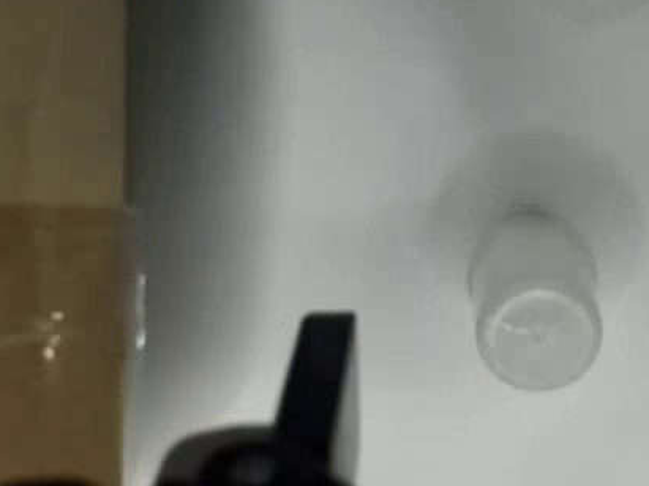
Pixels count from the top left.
Would pixel (x=253, y=163) be farther from the viewpoint than pixel (x=98, y=26)? (yes/no) yes
Please verify whether the lens is less than 130 mm from pixel (x=542, y=182). (yes/no) no
Where along the depth axis is pixel (x=56, y=246), counting from the camera? 170 mm.
Distance of pixel (x=515, y=308) from the lens? Estimated at 200 mm.
For this image, determine the depth of pixel (x=523, y=43). About 208 mm.
What's the z-distance of pixel (x=123, y=311) from the camera? Roughly 177 mm.
